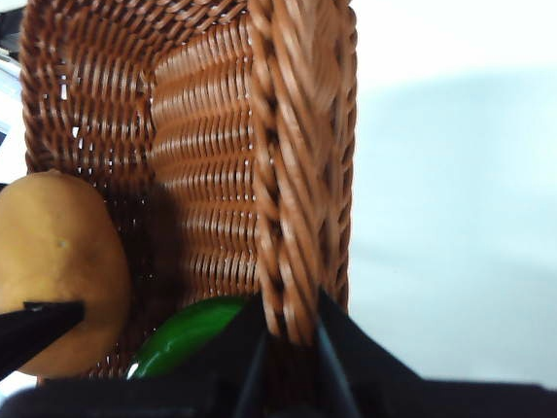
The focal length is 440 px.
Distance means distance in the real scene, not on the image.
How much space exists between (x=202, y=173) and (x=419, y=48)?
279 mm

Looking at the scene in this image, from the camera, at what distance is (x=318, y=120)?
0.345ft

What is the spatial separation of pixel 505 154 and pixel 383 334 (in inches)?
6.19

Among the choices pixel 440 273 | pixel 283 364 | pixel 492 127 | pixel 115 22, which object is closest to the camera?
pixel 283 364

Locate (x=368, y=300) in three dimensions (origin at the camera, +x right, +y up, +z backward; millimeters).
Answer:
(68, -70, -329)

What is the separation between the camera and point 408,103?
37.9 centimetres

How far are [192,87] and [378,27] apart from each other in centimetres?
28.6

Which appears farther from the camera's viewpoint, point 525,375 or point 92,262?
point 525,375

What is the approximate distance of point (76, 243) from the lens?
189mm

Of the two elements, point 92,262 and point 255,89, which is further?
point 92,262

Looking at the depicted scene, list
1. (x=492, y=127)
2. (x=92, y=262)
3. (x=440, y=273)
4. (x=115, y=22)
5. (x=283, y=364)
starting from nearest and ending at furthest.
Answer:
(x=283, y=364), (x=92, y=262), (x=115, y=22), (x=440, y=273), (x=492, y=127)

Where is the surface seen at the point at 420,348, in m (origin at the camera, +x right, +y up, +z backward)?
(0.096, -0.095, -0.295)

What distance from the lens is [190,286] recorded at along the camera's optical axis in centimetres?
21.8

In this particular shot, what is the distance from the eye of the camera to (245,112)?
0.20m

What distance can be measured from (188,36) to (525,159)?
238 millimetres

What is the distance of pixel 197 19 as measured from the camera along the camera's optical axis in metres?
0.21

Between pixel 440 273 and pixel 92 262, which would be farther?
pixel 440 273

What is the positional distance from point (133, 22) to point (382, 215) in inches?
8.82

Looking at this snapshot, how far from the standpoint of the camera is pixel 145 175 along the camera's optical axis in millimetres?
245

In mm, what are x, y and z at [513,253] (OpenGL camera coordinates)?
(154, -29, -284)

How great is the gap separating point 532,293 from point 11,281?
0.917 feet

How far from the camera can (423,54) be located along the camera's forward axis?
0.39 meters

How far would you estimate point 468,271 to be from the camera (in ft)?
0.97
